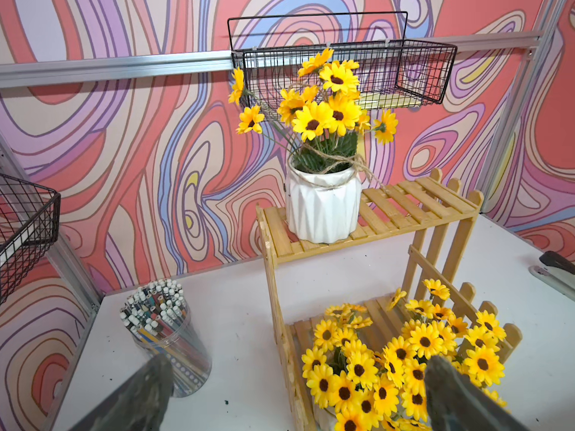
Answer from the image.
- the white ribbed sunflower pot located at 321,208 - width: 8.2 cm.
